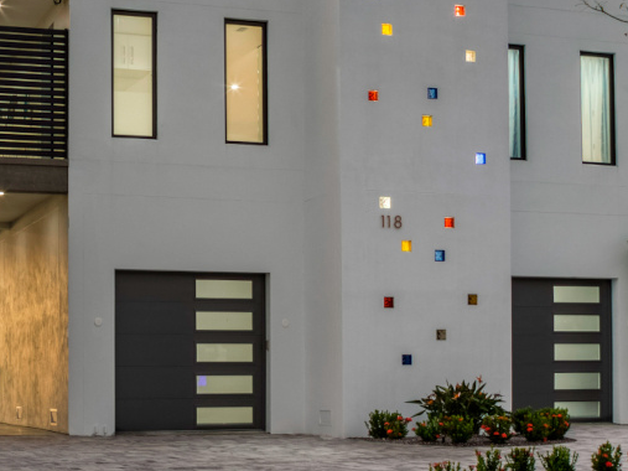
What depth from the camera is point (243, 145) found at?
17.4 m

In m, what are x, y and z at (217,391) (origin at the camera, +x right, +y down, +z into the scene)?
(-1.32, 2.10, 17.40)

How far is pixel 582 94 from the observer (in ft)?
63.9

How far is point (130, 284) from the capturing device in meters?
16.9

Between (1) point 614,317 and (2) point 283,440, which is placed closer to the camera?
(2) point 283,440

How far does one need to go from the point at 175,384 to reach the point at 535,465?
20.1ft

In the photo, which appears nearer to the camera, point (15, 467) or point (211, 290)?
point (15, 467)

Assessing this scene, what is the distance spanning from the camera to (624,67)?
19.7 meters

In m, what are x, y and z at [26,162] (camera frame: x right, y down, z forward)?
(-3.69, -0.93, 16.14)

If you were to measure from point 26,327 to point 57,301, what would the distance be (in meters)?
2.28

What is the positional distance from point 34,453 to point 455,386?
5.81 meters

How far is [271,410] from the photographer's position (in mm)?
17430

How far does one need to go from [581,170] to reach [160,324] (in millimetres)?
6771

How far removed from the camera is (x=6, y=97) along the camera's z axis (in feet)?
53.3

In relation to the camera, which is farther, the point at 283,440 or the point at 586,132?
the point at 586,132

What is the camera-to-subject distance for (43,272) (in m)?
18.0

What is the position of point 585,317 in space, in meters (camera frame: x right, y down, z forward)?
(4.05, 1.22, 19.44)

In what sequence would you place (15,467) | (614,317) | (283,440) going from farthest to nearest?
(614,317) > (283,440) > (15,467)

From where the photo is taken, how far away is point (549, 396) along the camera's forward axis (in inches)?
752

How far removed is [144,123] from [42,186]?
1.69m

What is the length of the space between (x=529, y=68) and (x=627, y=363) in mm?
4629

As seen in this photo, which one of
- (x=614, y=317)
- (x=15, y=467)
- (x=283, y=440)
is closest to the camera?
(x=15, y=467)

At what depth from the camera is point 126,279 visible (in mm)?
16942
